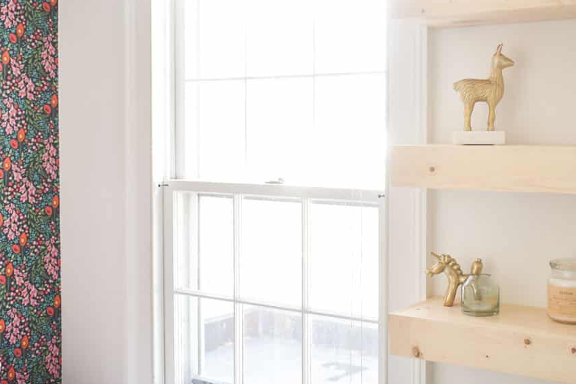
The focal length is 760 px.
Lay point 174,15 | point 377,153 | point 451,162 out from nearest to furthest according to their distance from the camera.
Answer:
point 451,162 < point 377,153 < point 174,15

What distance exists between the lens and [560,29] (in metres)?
2.05

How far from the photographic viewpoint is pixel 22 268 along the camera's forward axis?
3.24 meters

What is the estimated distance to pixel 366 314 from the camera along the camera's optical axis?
250cm

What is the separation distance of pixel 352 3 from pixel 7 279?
1795 millimetres

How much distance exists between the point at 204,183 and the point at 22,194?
0.85 meters

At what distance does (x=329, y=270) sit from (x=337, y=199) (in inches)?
9.8

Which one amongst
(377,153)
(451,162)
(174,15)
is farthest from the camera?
(174,15)

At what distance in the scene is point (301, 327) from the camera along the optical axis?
2672 mm

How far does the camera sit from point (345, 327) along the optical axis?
2.57 metres

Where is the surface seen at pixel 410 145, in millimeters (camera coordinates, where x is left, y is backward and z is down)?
(-368, -2274, -141)

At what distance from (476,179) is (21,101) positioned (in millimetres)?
2040

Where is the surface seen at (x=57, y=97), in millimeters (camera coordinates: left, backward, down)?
(980, -3332, -404)

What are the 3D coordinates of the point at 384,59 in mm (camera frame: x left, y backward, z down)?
(-308, -2407, -421)

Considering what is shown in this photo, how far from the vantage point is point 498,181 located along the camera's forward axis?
6.35 ft

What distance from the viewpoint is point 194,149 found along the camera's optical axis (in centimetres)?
299

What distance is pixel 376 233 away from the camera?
8.13ft

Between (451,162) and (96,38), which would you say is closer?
(451,162)

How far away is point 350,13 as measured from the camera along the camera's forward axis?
249 centimetres

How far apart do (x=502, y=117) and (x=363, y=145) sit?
49cm

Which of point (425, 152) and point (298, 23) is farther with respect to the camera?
point (298, 23)

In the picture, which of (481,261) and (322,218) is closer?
(481,261)

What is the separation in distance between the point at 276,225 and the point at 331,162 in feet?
1.09
